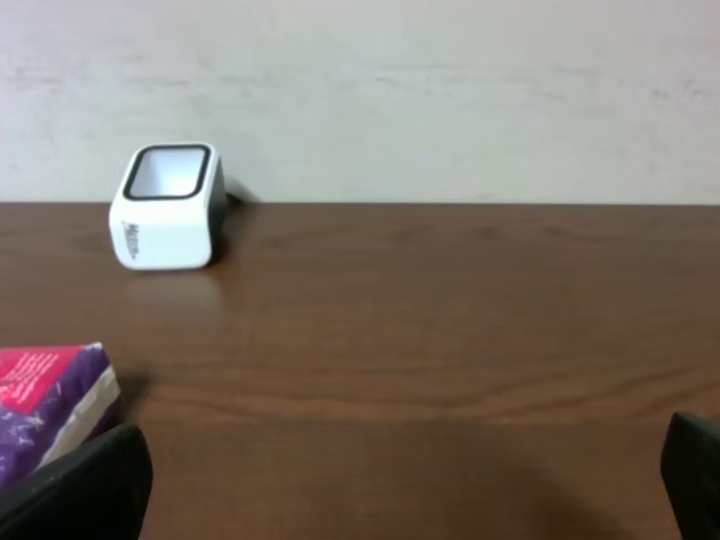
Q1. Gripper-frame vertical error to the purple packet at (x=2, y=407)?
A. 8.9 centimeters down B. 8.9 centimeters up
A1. A

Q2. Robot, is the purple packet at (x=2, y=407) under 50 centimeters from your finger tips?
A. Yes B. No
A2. A

